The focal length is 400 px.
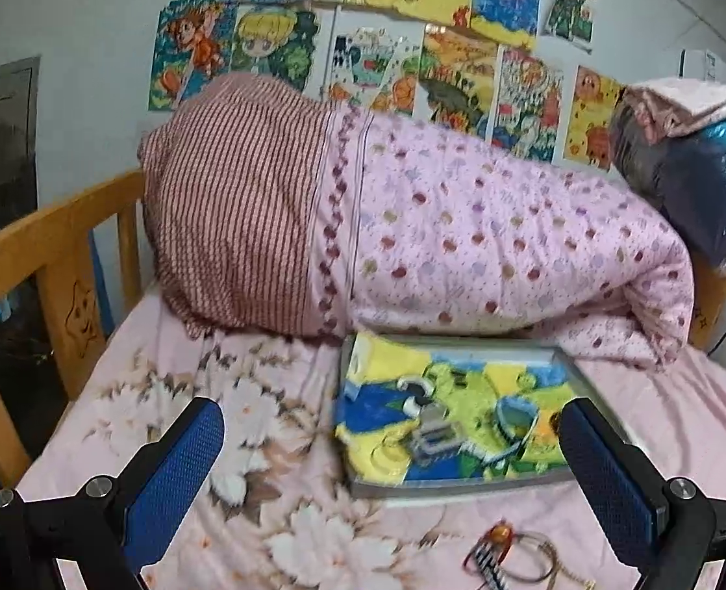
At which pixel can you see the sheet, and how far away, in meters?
[269, 532], 0.298 meters

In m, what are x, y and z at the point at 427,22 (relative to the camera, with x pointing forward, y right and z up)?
(0.993, 0.184, 0.824)

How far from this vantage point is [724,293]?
1.772 ft

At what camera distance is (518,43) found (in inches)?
41.32

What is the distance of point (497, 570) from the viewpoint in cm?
27.4

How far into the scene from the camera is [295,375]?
0.519 metres

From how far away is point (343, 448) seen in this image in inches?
15.65

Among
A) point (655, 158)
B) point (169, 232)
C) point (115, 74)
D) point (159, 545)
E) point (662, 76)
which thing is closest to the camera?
point (159, 545)

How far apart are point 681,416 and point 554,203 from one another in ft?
1.319

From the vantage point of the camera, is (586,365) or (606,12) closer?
(586,365)

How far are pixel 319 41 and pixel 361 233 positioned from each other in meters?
0.802

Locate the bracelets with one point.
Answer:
[515,561]

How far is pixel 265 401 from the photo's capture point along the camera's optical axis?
460 mm

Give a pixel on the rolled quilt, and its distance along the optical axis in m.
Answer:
(483, 246), 0.533 m

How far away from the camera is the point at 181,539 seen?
0.861 feet

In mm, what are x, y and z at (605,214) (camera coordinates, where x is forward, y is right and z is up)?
(551, 391, 129)

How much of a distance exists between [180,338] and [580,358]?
641 mm

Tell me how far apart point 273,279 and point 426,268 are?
20.2 centimetres

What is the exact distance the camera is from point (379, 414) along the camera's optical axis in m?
0.464

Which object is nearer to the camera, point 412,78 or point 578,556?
point 578,556
